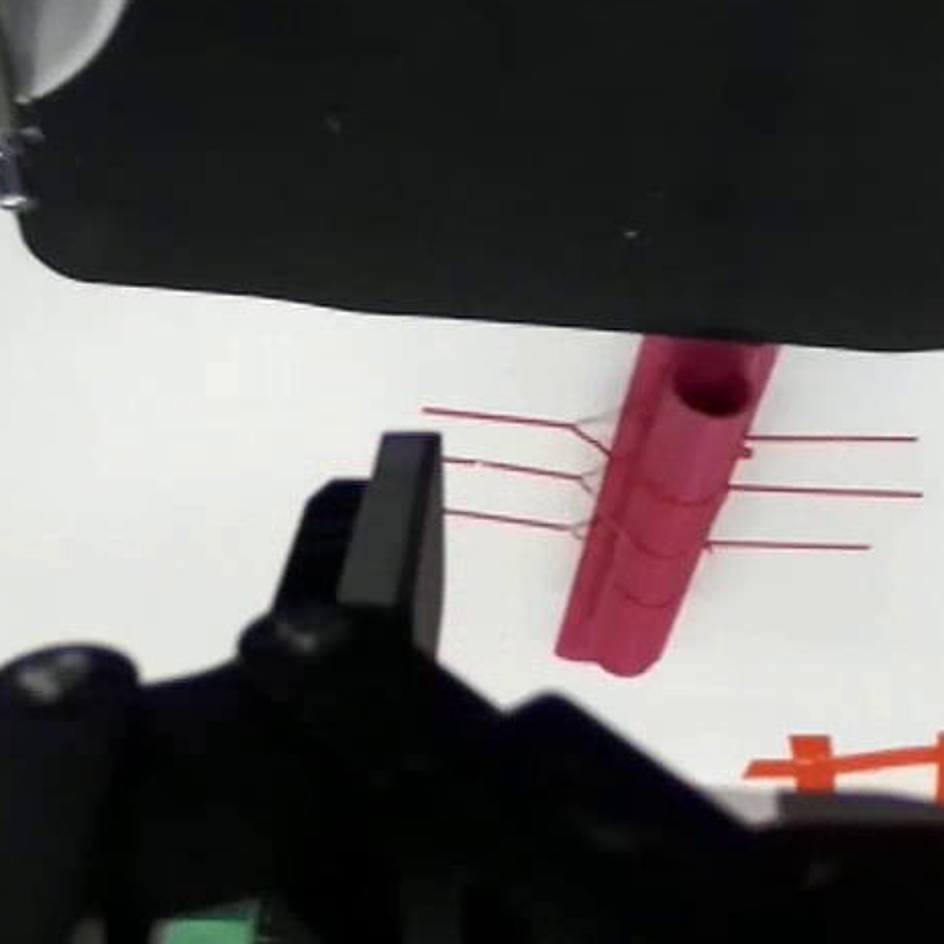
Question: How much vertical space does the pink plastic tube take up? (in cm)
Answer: 2.6 cm

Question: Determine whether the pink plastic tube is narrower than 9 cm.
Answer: yes

